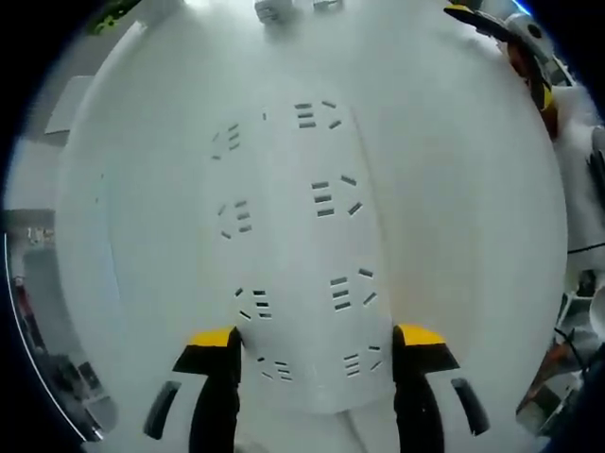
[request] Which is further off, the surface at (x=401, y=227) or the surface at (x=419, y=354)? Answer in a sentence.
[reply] That's the surface at (x=401, y=227).
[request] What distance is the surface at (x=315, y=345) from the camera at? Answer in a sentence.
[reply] I'd say 3.6 in.
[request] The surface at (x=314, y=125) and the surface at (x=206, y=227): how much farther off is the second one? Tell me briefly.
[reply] Estimated 1.5 in.
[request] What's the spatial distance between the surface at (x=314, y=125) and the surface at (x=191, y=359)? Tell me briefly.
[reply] approx 5.0 in
